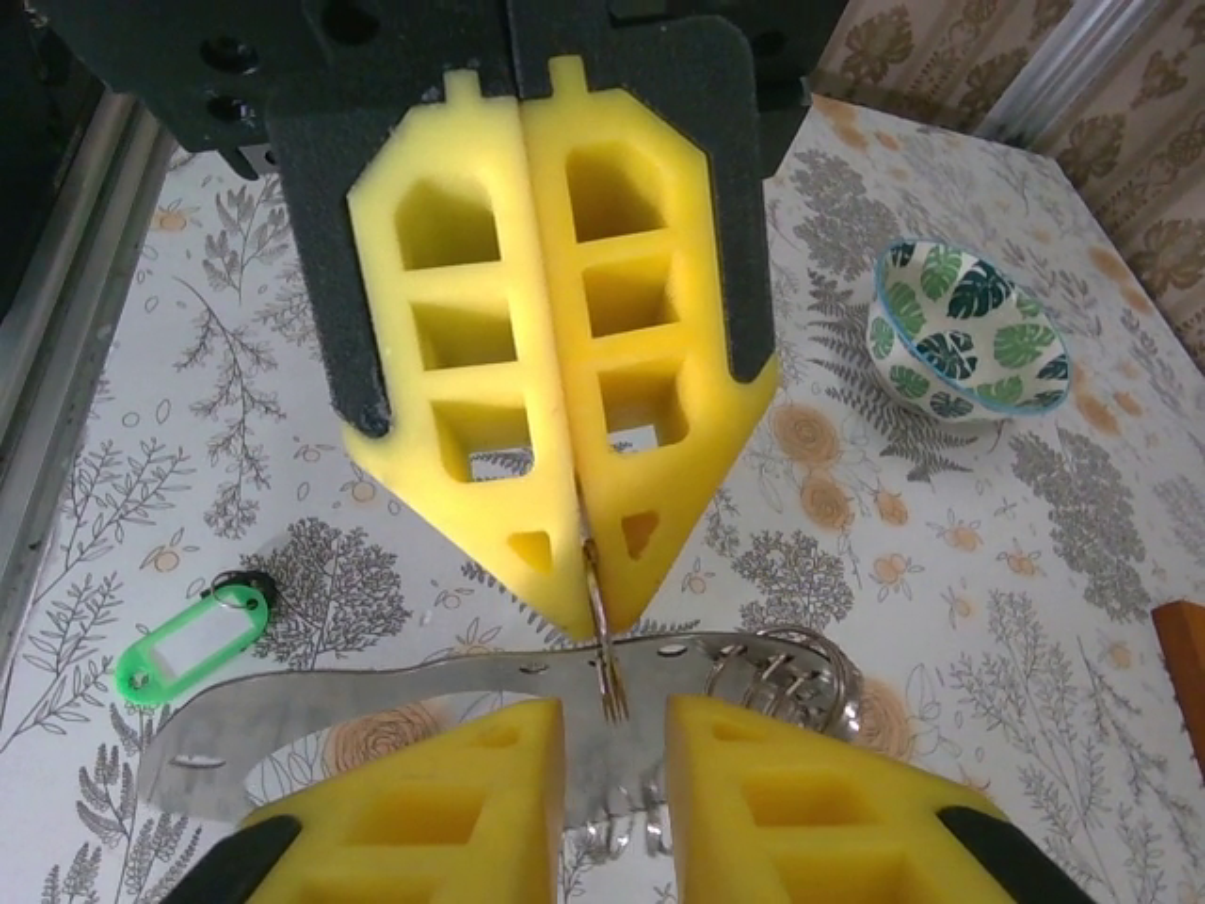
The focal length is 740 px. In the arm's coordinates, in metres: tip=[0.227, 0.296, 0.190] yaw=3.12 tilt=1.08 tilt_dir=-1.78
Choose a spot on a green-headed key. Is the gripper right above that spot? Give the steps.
Green-headed key: at (179, 650)
Going straight down, the gripper lands at: (431, 872)
Offset right in the image ≈ -0.089 m
Offset up in the image ≈ 0.063 m
Image right, in the arm's axes = (cos(yaw), sin(yaw)) = (cos(3.12), sin(3.12)) = (-1.000, 0.022)
Image up, in the arm's axes = (-sin(yaw), cos(yaw)) = (-0.022, -1.000)
Move = offset right × image right + offset up × image up = -0.089 × (-1.000, 0.022) + 0.063 × (-0.022, -1.000) = (0.088, -0.065) m
New position = tip + move = (0.227, 0.296) + (0.088, -0.065) = (0.315, 0.231) m
Distance to move = √(0.088² + (-0.065)²) = 0.109 m
Lined up (within 0.02 m)? 0.109 ≥ 0.02, so no
